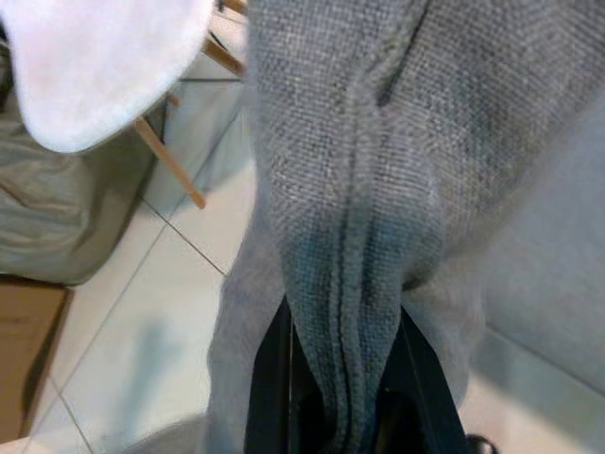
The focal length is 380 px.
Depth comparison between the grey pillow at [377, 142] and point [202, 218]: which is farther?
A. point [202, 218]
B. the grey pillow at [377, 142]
A
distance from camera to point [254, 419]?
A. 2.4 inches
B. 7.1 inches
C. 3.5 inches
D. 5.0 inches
A
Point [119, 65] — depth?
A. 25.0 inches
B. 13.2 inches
A
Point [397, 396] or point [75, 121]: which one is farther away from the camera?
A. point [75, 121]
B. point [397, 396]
A
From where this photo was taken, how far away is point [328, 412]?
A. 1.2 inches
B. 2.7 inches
B
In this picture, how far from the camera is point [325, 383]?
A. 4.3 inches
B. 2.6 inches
B
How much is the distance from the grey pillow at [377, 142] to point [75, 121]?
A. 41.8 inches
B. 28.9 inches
B
